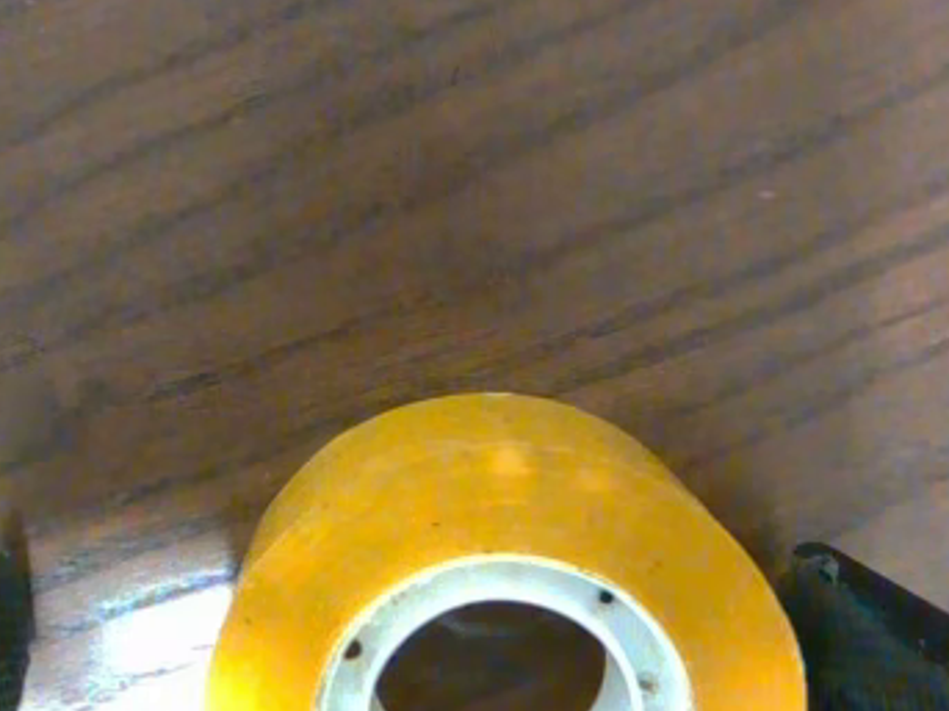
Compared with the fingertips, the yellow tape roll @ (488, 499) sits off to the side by 0.9cm to the right.
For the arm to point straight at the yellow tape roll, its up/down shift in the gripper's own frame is 2.3cm up.
